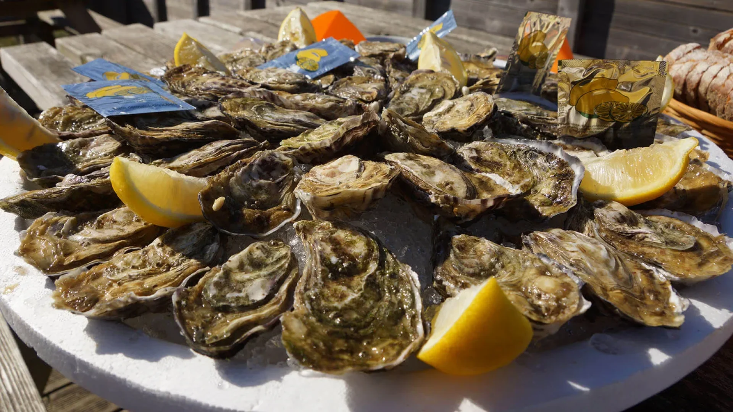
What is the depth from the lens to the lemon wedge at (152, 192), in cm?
29.9
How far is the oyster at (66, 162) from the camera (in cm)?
38.9
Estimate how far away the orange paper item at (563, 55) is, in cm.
72.0
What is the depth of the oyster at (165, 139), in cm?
38.3
